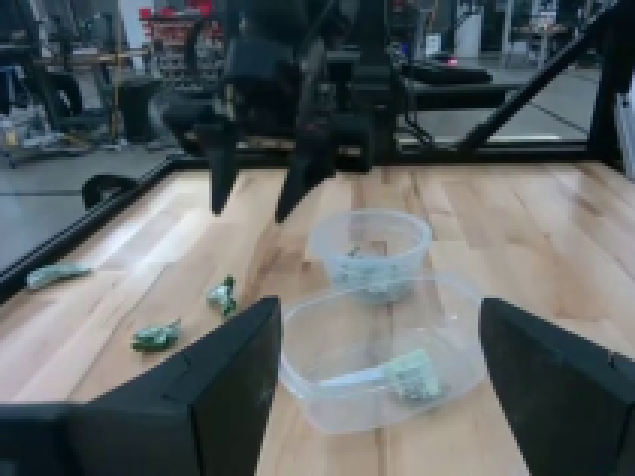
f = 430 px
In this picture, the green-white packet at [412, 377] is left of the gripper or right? Right
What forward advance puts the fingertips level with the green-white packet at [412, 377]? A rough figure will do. 13 centimeters
